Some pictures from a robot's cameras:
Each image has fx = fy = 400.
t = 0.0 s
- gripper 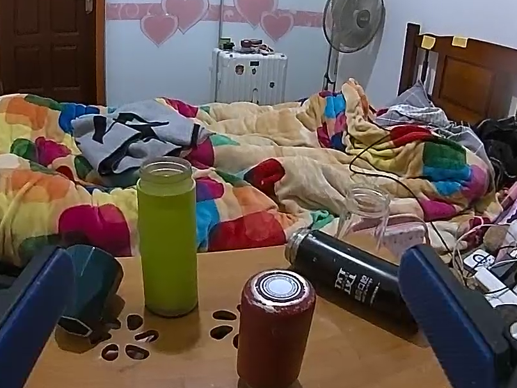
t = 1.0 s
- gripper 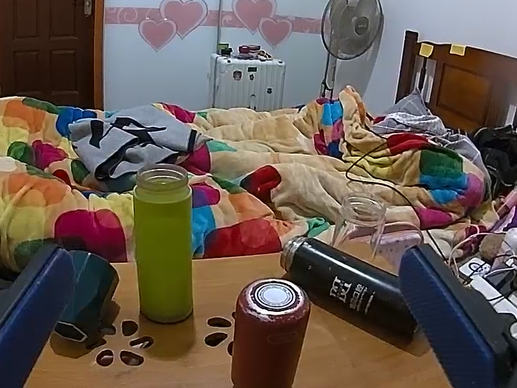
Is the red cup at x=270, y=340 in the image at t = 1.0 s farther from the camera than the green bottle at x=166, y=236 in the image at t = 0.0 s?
Nope
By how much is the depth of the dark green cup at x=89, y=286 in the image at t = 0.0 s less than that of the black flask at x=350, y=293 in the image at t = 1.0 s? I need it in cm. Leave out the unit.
5.9
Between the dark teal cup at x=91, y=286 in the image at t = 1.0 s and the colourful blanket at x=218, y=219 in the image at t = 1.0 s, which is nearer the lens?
dark teal cup
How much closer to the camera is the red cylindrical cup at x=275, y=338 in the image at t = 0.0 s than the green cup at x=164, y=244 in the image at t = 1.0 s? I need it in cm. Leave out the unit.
10.8
